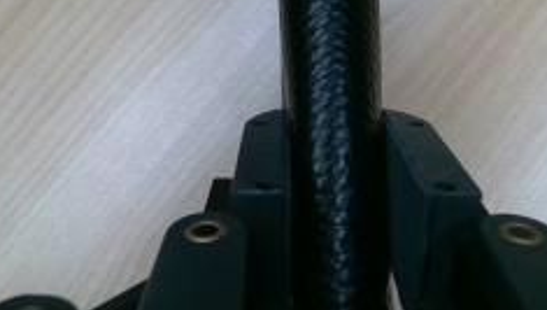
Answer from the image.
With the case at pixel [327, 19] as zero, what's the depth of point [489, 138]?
0.078m

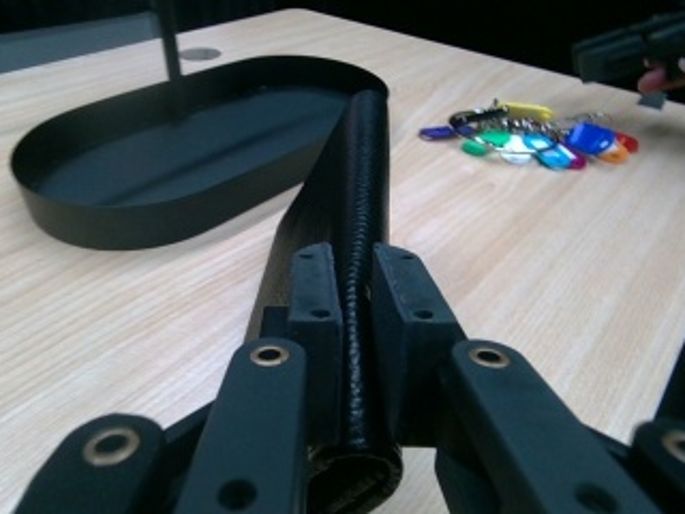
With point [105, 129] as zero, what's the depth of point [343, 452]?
-0.265m

